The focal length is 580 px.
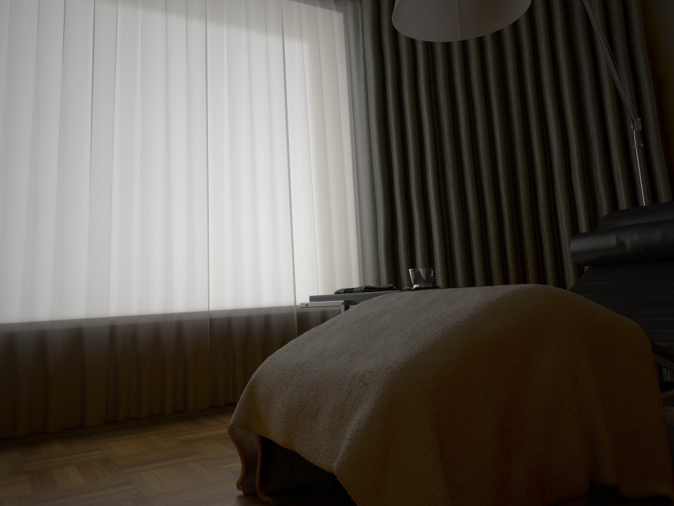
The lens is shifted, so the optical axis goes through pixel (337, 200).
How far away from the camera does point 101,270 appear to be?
2.53 m

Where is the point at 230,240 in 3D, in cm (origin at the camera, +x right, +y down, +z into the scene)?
(-53, 20, 290)

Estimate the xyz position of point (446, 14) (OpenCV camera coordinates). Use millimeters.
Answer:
(401, -680, 2129)

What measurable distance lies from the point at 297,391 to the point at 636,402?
79 cm

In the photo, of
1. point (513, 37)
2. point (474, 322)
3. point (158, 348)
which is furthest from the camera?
point (513, 37)

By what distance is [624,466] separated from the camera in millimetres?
1300

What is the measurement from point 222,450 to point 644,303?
1498 mm

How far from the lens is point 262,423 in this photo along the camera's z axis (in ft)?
4.65

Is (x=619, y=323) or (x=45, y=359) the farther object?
(x=45, y=359)

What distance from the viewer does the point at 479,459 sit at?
3.62ft

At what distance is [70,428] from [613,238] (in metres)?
2.40

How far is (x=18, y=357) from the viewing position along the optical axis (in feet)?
7.63

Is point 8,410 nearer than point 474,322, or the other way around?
point 474,322

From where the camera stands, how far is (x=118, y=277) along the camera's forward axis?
259 cm

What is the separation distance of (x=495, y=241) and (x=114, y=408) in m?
2.02

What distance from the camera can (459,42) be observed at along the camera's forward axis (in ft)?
10.8

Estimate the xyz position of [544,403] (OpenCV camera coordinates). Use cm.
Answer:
(43, 42, 120)

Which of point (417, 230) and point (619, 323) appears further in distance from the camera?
point (417, 230)

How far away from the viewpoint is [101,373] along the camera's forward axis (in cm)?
245

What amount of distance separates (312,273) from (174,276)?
72 centimetres

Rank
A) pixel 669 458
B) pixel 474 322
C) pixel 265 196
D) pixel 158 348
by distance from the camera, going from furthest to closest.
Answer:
1. pixel 265 196
2. pixel 158 348
3. pixel 669 458
4. pixel 474 322

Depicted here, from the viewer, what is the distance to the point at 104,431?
2464 millimetres

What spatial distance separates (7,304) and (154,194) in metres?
0.76
